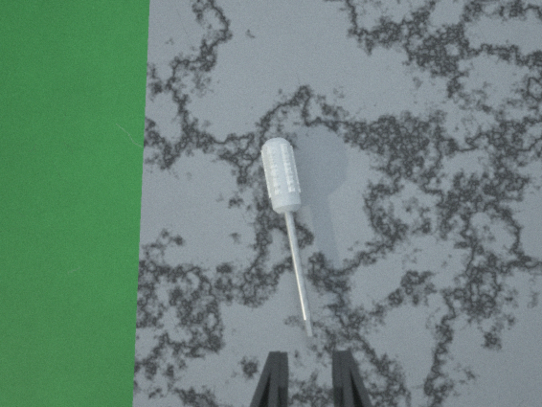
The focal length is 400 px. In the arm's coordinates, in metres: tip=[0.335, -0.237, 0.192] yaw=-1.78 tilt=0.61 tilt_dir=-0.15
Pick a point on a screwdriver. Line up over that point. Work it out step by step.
Screwdriver: pixel (287, 203)
Where the gripper would land if lowered straight down: (315, 316)
Error right in the picture ≈ -0.014 m
Error up in the picture ≈ 0.067 m
Picture right, in the arm's axes = (cos(yaw), sin(yaw)) = (cos(-1.78), sin(-1.78)) = (-0.208, -0.978)
Picture up, in the arm's axes = (-sin(yaw), cos(yaw)) = (0.978, -0.208)
Move = error right × picture right + error up × picture up = -0.014 × (-0.208, -0.978) + 0.067 × (0.978, -0.208) = (0.068, 0.000) m
Target = tip + move = (0.335, -0.237) + (0.068, 0.000) = (0.403, -0.237) m
Distance to move = √(0.068² + 0.000²) = 0.068 m
Already lined up (within 0.02 m)? 0.068 ≥ 0.02, so no
